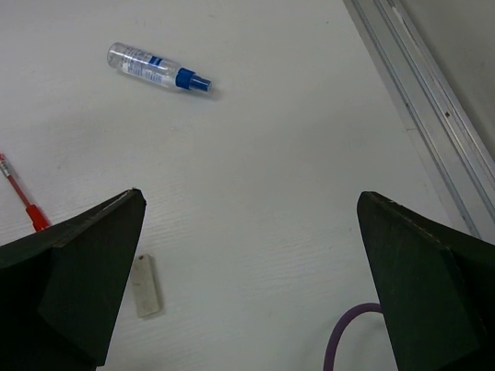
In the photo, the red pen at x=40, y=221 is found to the left of the gripper.
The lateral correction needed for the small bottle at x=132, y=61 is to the left.
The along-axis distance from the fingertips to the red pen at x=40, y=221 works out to 4.0 inches.
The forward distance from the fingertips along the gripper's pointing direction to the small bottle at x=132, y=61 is 10.6 inches.
